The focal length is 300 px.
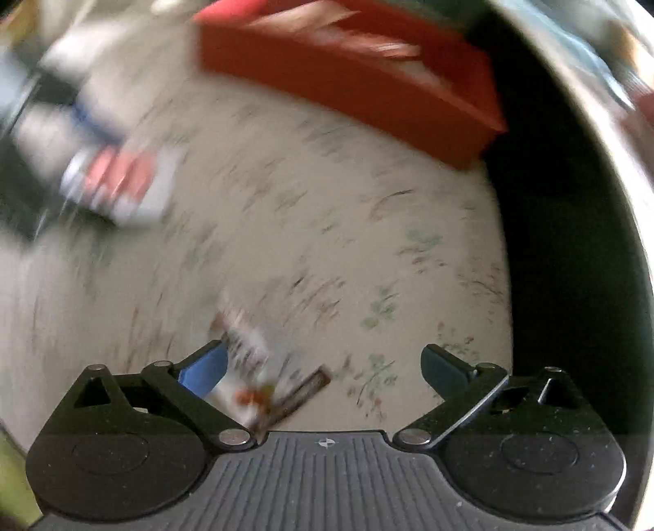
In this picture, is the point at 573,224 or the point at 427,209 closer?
the point at 573,224

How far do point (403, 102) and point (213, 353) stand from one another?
0.762ft

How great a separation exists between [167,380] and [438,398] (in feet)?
0.655

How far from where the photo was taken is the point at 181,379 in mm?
85

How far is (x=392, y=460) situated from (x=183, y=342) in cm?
16.5

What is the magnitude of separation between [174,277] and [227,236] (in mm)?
46

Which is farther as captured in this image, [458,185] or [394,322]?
[458,185]

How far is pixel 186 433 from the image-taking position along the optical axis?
5.4 cm

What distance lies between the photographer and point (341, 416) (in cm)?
19.0

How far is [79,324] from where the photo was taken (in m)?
0.157

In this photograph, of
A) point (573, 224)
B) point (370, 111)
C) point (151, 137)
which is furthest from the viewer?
point (370, 111)

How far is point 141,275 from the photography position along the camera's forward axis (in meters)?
0.178

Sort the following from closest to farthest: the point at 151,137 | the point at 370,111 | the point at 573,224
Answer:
the point at 573,224, the point at 151,137, the point at 370,111

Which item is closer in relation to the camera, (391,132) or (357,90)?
(357,90)

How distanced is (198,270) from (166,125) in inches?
5.26

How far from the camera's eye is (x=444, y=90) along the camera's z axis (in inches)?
12.40

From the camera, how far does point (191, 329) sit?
7.10 inches

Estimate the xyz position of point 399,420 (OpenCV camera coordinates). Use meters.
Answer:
(0.052, 0.103, 0.200)

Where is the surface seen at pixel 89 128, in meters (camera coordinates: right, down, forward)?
(-0.177, -0.111, 0.153)

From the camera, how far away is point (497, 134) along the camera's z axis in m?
0.210

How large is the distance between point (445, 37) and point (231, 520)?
0.443 metres

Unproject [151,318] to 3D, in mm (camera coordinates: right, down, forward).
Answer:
(-116, 27, 175)

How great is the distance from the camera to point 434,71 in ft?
1.047
